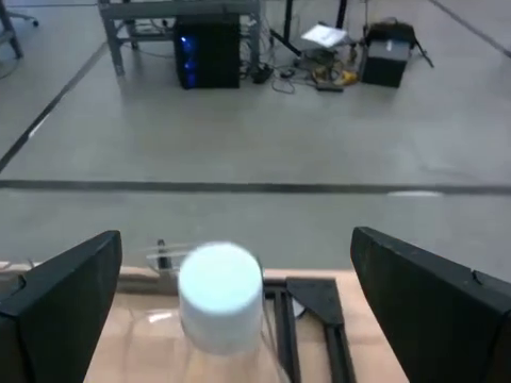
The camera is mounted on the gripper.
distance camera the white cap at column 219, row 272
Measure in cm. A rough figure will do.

12 cm

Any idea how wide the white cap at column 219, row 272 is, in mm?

28 mm

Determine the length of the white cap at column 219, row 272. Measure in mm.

41 mm

